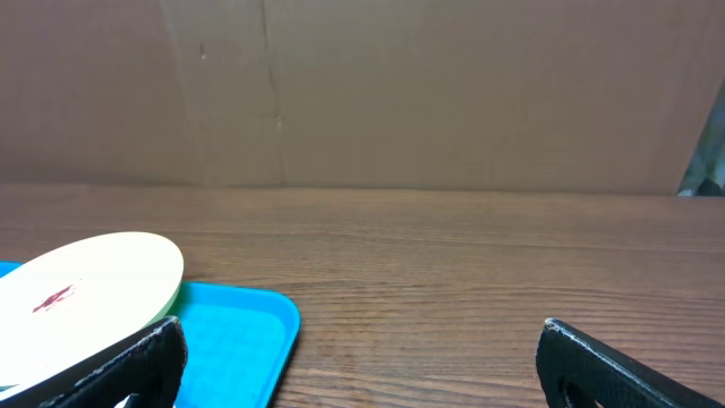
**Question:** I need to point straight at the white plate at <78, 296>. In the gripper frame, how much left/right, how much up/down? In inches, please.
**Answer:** Move 11.3 inches to the left and 6.6 inches down.

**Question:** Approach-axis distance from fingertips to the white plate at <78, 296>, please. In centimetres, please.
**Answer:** Approximately 22.2 centimetres.

